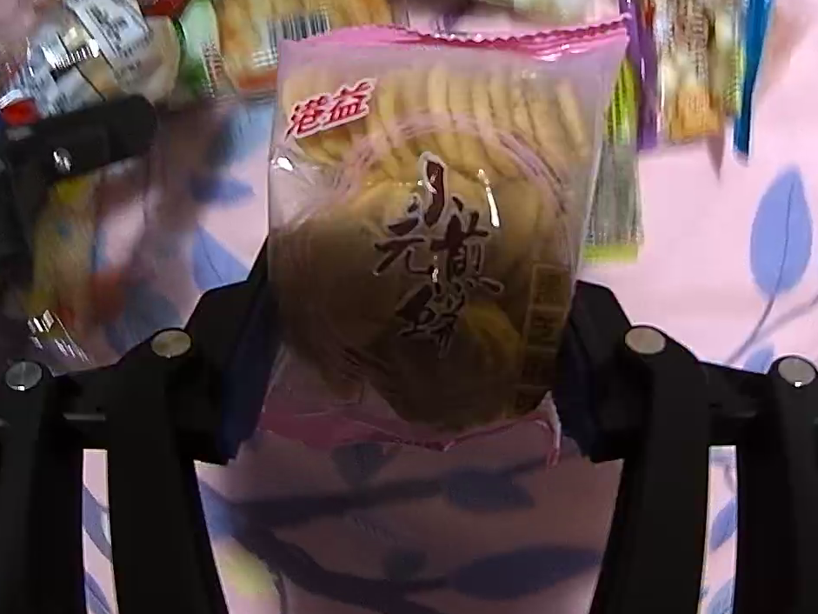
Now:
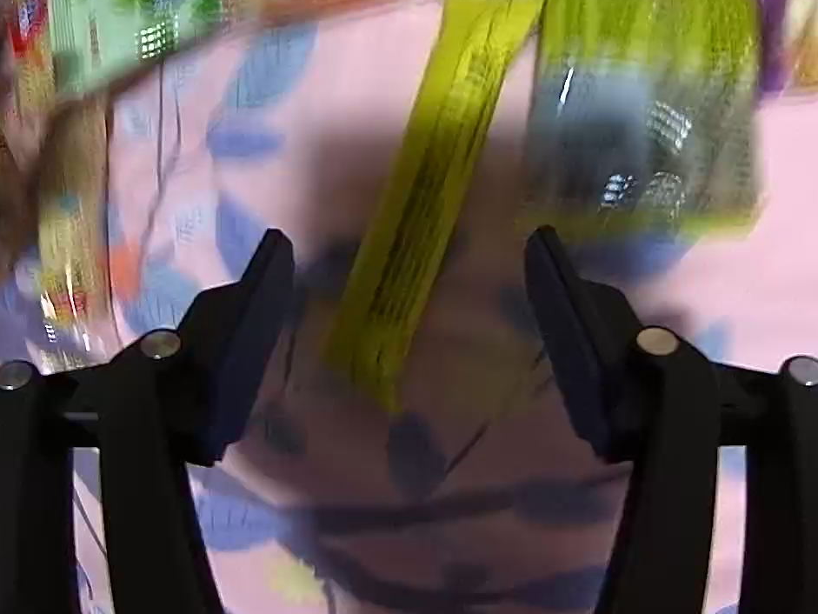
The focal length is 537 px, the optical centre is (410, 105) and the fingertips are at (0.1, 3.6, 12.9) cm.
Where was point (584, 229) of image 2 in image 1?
[496, 258]
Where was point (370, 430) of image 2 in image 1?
[317, 426]
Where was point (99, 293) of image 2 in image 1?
[85, 314]
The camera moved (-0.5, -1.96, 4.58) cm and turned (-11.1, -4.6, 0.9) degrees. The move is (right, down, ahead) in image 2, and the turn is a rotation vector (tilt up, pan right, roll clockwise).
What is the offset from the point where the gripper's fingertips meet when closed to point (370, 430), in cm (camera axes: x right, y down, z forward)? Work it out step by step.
Match in image 1: (317, 426)
Lens distortion: large, but it has little effect on this depth
Without the rotation = (317, 426) rotated by (11.1, 4.6, -0.9) degrees = (371, 297)
Shift in y = 297 − 430 = -133 px
Pixels from centre = 297 − 105 = 192 px
Depth = (focal length × move down − pixels from centre × move ahead) ÷ shift = (537 × (-1.96) − 192 × 4.58) ÷ (-133) = (-1052.52 − 879.36) ÷ (-133) = -1931.88 ÷ (-133) = 14.5 cm
Right of the camera ≈ -1.2 cm
Down from the camera ≈ 10.1 cm
From the fingertips = (right, down, depth) − fingertips = (-1.2, 10.1, 14.5) − (0.1, 3.6, 12.9) = (-1.3, 6.5, 1.6) cm
If I closed now, would that point be between the fingertips? no
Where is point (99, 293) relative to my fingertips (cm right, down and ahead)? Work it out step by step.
Match in image 1: (85, 314)
Lens distortion: too large to triangulate
Depth by eye ≈ 18.0 cm
Right of the camera ≈ -12.5 cm
Down from the camera ≈ 7.6 cm
From the fingertips = (right, down, depth) − fingertips = (-12.5, 7.6, 18.0) − (0.1, 3.6, 12.9) = (-12.6, 4.0, 5.1) cm
If I closed now, would that point be between the fingertips? no
